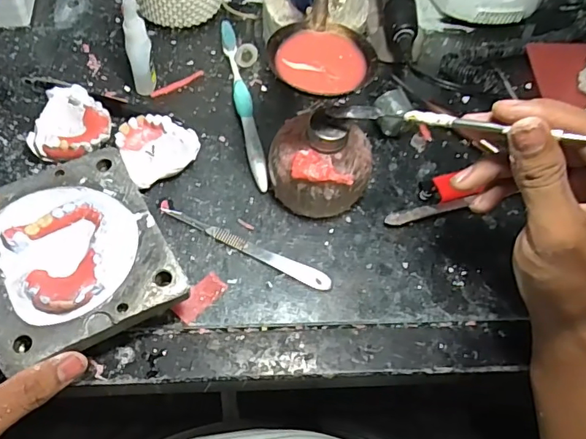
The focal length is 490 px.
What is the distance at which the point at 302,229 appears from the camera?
0.379 meters

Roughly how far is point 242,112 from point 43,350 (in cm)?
24.4

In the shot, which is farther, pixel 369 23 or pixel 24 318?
pixel 369 23

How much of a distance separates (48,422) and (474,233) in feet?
1.317

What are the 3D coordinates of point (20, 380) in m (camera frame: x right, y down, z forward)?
(-0.150, 0.088, 0.257)

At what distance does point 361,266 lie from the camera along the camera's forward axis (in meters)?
0.369

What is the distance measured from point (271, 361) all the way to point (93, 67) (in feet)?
1.009

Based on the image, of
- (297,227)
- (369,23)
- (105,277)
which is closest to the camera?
(105,277)

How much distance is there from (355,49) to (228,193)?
140 millimetres

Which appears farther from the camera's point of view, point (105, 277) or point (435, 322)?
point (435, 322)

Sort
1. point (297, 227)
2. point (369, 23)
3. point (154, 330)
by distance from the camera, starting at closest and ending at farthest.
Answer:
point (154, 330) < point (297, 227) < point (369, 23)

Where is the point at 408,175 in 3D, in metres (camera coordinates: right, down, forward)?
(0.095, -0.036, 0.417)

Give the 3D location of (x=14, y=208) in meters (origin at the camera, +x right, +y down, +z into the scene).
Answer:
(-0.185, -0.008, 0.315)

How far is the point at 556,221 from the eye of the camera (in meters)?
0.261

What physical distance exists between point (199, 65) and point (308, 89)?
17.6 centimetres

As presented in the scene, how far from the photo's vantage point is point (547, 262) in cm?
26.7

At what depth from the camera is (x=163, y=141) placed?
38.7 centimetres

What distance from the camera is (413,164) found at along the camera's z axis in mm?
424

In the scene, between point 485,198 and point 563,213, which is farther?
point 485,198

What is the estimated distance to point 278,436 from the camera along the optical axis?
0.360 m

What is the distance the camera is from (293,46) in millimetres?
334

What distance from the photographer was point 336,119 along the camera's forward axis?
0.340 meters

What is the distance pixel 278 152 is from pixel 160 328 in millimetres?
150
